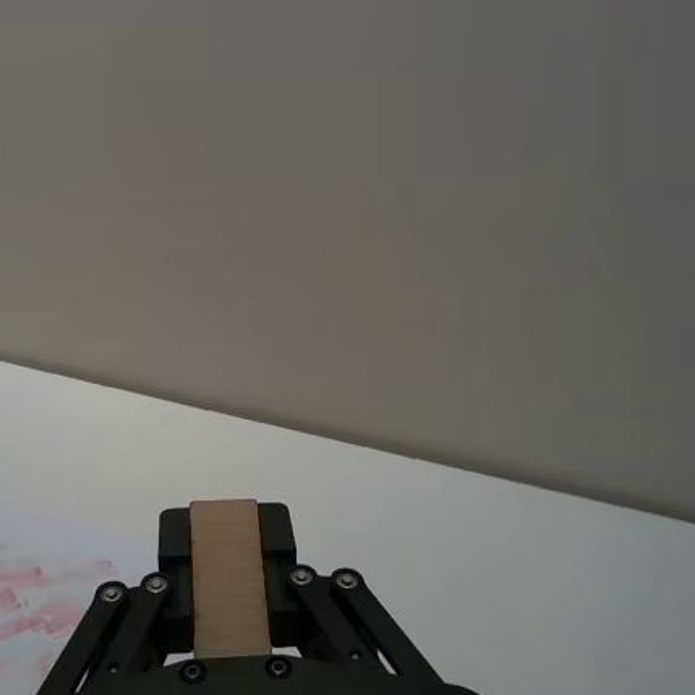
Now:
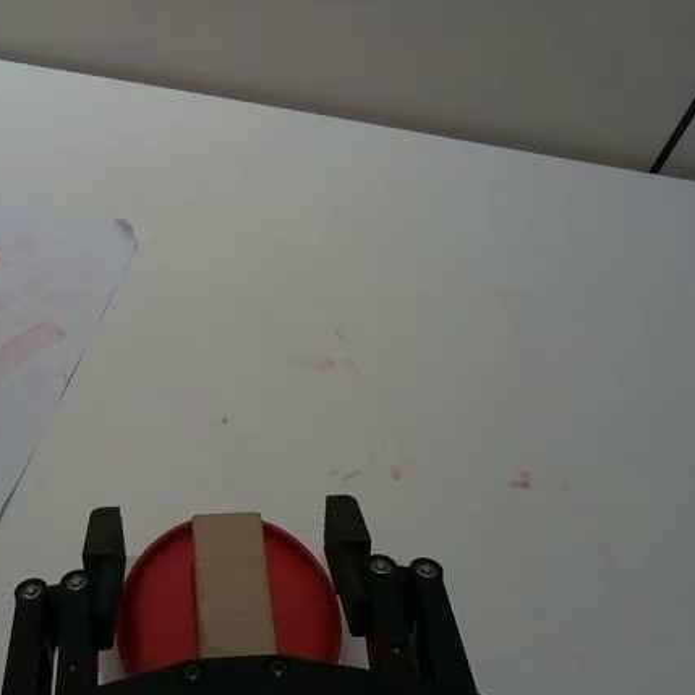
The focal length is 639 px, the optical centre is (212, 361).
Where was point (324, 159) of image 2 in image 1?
[425, 506]
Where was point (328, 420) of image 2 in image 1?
out of view
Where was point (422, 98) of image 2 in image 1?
[505, 450]
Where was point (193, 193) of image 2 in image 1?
[315, 538]
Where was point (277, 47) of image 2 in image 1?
[379, 405]
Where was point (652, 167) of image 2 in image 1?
out of view
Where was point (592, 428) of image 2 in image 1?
out of view
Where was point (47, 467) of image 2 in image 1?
out of view
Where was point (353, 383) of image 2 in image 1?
out of view
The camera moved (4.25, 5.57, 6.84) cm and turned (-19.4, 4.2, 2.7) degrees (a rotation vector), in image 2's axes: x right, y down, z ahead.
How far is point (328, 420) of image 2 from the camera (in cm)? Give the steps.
In image 1: out of view, so can't triangulate
Estimated depth ≈ 23.7 cm
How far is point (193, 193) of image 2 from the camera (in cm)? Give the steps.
In image 1: (315, 538)
Lens distortion: small
Without the rotation = (315, 538) rotated by (19.4, -4.2, -2.7) degrees = (267, 313)
Disparity in y = 313 - 193 = 120 px
Pixels from centre = 313 - 361 = -48 px
Depth = (focal length × move down - pixels from centre × move ahead) / disparity = (639 × 5.57 - (-48) × 6.84) / 120 = (3559.23 - (-328.32)) / 120 = 3887.55 / 120 = 32.4 cm
